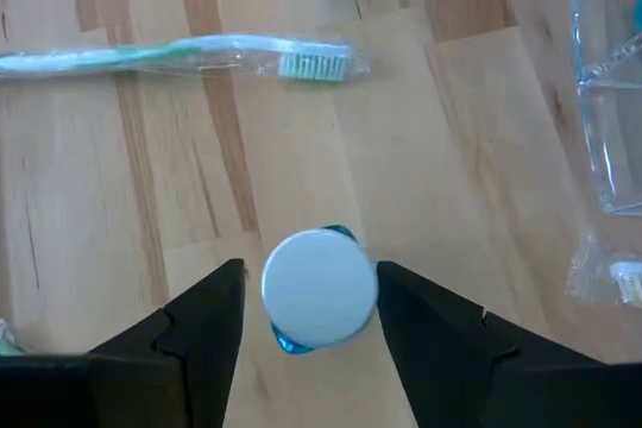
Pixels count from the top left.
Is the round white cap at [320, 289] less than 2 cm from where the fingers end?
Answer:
Nope.
